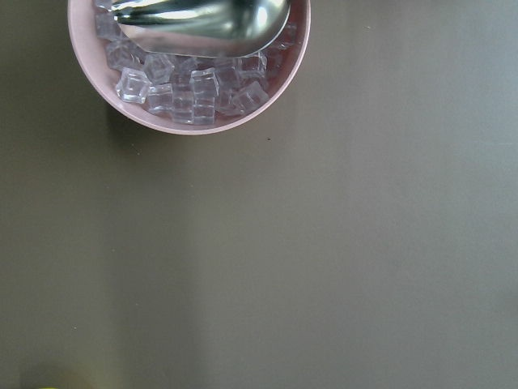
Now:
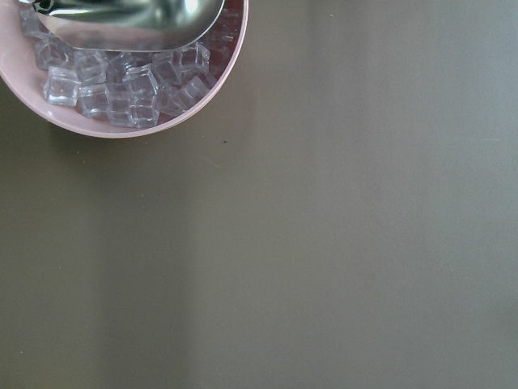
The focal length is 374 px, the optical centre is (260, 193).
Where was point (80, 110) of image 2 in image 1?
[147, 107]
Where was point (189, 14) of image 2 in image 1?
[259, 27]
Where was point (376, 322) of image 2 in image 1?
[399, 305]
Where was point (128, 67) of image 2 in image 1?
[192, 70]
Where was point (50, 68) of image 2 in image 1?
[124, 69]
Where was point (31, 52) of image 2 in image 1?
[103, 52]
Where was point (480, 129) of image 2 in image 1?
[496, 134]
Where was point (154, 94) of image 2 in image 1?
[216, 95]
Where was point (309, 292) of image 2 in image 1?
[340, 277]
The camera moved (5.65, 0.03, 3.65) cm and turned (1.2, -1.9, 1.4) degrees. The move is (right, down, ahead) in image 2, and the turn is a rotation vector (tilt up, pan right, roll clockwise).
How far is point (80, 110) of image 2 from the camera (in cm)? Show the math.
Match in image 1: (147, 107)
Lens distortion: small
Without the rotation = (147, 107) rotated by (-1.2, 1.9, -1.4) degrees = (159, 119)
Shift in x = 159 - 80 = 79 px
Pixels from centre = 159 - 260 = -101 px
Depth = (focal length · move right - pixels from centre · move ahead) / shift = (374 · 5.65 - (-101) · 3.65) / 79 = (2113.1 - (-368.65)) / 79 = 2481.75 / 79 = 31.4 cm
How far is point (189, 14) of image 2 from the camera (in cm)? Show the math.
Match in image 1: (259, 27)
Lens distortion: small
Without the rotation = (259, 27) rotated by (-1.2, 1.9, -1.4) degrees = (267, 36)
Shift in x = 267 - 189 = 78 px
Pixels from centre = 267 - 260 = 7 px
Depth = (focal length · move right - pixels from centre · move ahead) / shift = (374 · 5.65 - 7 · 3.65) / 78 = (2113.1 - 25.55) / 78 = 2087.55 / 78 = 26.8 cm
